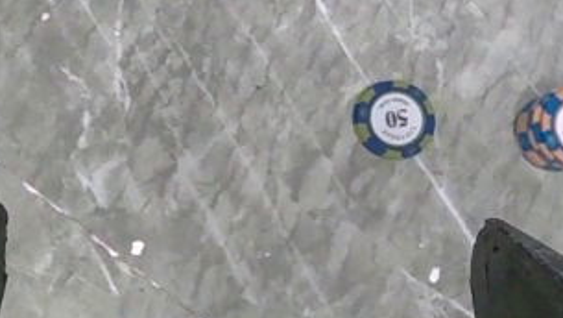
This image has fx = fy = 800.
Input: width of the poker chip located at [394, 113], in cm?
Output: Roughly 4.2 centimeters
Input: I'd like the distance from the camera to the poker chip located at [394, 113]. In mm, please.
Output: Roughly 396 millimeters
